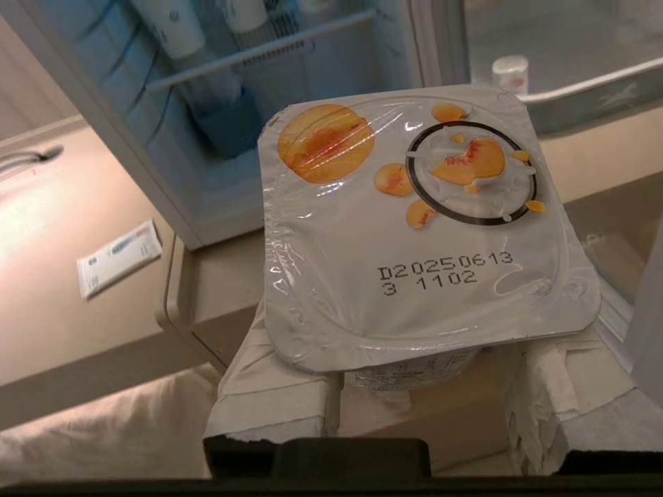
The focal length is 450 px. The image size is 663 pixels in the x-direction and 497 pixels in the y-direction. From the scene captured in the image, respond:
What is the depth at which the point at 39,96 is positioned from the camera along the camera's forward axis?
3.453 feet

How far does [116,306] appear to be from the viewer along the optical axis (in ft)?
2.063

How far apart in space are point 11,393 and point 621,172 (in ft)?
2.675

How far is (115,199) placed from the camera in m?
0.824

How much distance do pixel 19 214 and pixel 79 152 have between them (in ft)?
0.603

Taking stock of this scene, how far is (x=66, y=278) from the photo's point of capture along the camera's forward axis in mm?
706

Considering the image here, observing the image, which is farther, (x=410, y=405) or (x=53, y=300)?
(x=410, y=405)

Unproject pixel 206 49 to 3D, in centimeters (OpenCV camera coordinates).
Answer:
(-16.4, -26.3, 61.1)

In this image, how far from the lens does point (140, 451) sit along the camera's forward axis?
941 millimetres

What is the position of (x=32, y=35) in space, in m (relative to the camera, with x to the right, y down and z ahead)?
(-0.267, -0.192, 0.429)

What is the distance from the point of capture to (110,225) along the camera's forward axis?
771mm

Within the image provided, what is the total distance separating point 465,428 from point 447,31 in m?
0.862

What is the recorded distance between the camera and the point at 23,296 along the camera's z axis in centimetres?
70.9

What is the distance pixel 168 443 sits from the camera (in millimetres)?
930

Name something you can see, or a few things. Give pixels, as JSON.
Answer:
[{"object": "cup", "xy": [414, 228]}]

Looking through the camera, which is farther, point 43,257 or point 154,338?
point 43,257

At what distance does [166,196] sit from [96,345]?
20.8 centimetres
